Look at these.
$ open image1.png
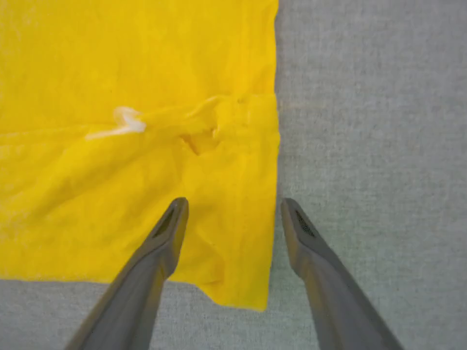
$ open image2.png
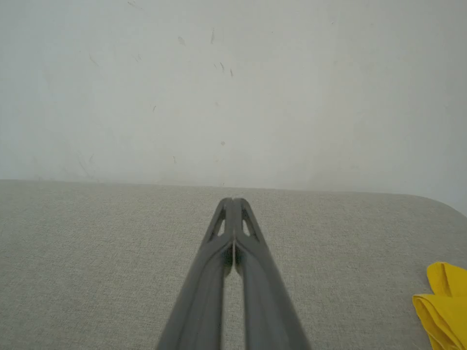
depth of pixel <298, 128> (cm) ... 53
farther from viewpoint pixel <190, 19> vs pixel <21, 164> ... pixel <21, 164>
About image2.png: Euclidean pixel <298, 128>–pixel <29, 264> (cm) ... 50
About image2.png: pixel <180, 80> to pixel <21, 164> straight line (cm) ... 55
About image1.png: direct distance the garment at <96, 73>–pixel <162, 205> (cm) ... 7
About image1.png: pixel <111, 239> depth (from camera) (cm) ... 11
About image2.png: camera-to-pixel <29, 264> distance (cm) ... 25
